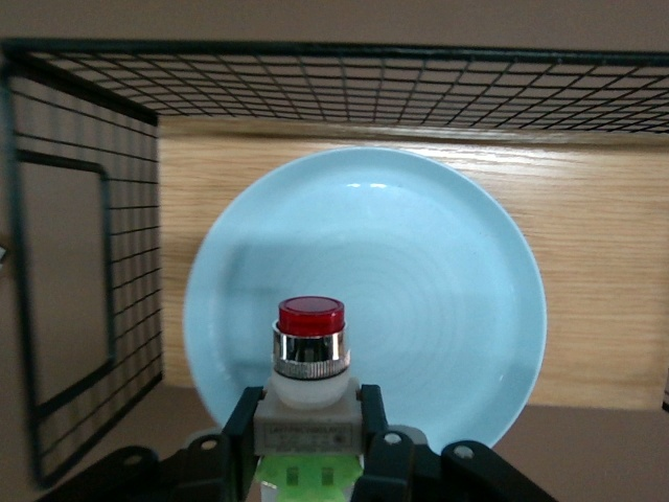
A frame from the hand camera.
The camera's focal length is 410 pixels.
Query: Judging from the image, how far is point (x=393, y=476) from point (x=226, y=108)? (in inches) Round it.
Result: Approx. 7in.
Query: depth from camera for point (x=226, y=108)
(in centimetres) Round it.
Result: Approx. 20cm.
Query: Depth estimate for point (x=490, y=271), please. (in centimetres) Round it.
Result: Approx. 22cm.
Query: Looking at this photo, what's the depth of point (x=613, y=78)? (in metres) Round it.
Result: Approx. 0.15m.
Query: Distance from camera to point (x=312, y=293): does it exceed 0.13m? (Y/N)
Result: Y.
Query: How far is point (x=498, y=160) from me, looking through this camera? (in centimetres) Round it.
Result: Approx. 21cm.
